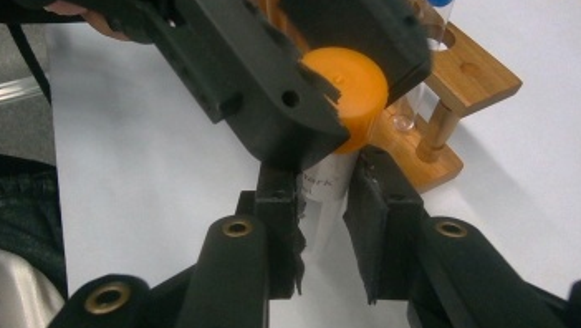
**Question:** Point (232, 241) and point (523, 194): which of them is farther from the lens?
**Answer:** point (523, 194)

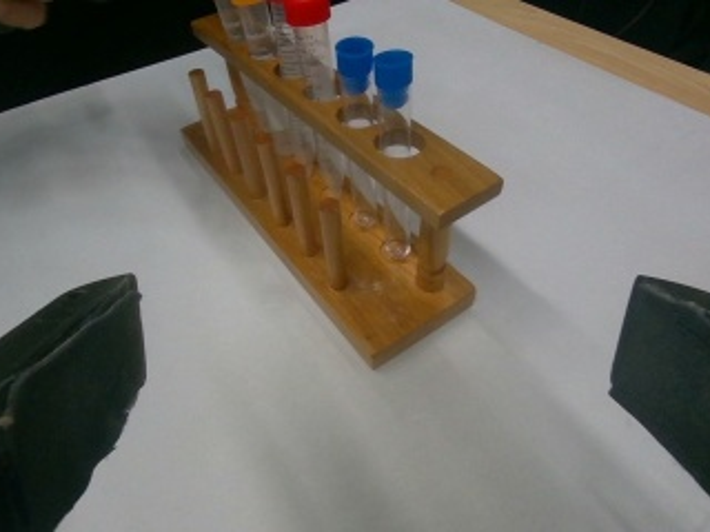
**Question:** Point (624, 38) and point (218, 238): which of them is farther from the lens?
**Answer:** point (624, 38)

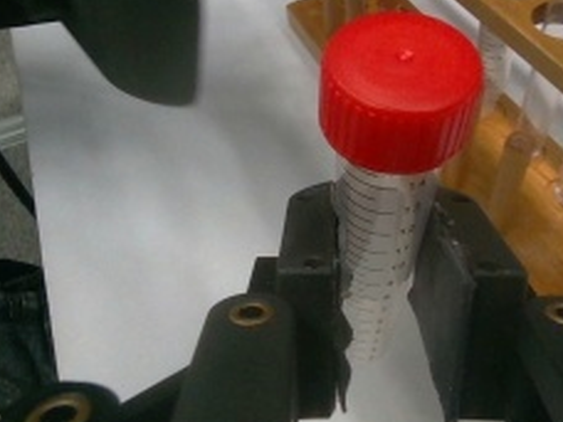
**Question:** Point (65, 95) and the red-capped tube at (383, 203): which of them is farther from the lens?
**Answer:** point (65, 95)

